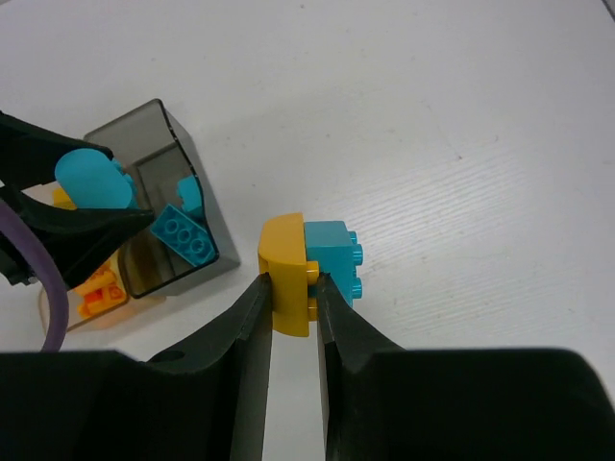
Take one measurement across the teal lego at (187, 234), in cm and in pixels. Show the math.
Real size ≈ 3.2 cm
Edge pixels: (175, 252), (196, 223)
Apparent size = √((196 - 175)² + (252 - 223)²) = 36 px
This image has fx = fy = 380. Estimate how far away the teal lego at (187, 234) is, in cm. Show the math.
Depth = focal length · real size / apparent size = 380 · 3.2 / 36 = 33.8 cm
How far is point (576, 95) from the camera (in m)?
0.340
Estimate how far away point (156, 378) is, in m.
0.033
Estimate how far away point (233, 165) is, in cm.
37.9
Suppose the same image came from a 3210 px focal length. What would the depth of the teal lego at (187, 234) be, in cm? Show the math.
Depth = focal length · real size / apparent size = 3210 · 3.2 / 36 = 285.3 cm
